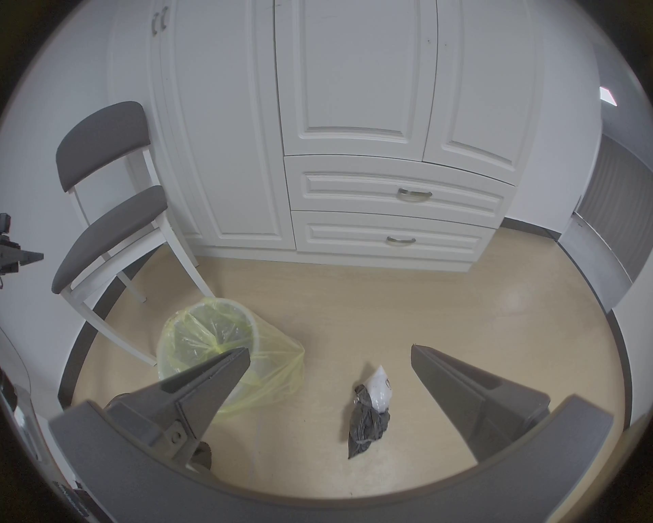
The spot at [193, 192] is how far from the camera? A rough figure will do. approx. 56 centimetres
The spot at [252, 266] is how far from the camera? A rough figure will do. approx. 77 centimetres
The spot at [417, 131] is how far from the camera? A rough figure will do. approx. 37 centimetres
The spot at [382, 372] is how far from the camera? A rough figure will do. approx. 38 centimetres
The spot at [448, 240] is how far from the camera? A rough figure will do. approx. 59 centimetres
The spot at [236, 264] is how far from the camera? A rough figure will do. approx. 78 centimetres
